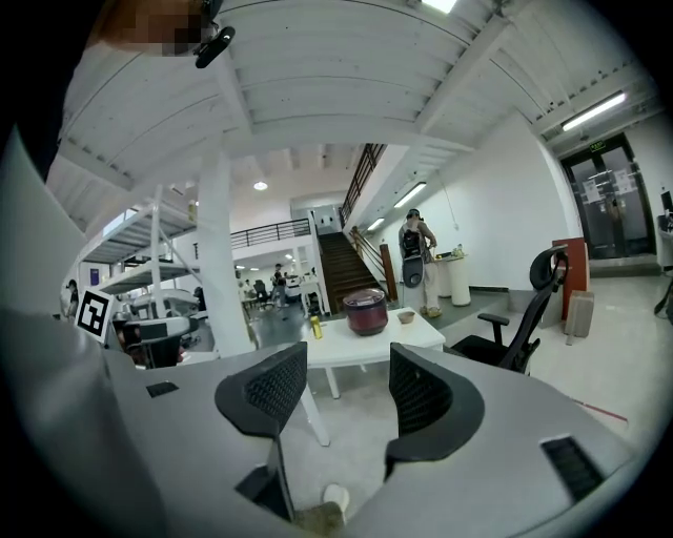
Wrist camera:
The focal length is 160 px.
[request] Check whether point (403,212) lies at a greater depth than point (200,225). Reply YES or NO.
[reply] YES
[request] Check whether point (321,230) lies at a greater depth than point (264,207). Reply YES or NO.
[reply] YES
[request] Check whether point (415,238) lies at a greater depth than point (340,301). Reply YES or NO.
[reply] NO
[request] Point (340,355) — depth? Tell me briefly.
[reply] It's about 0.70 metres away.
[request] Quick check: how far is point (340,355) from point (403,212)? Tell me briefly.
[reply] My estimate is 4.63 metres.
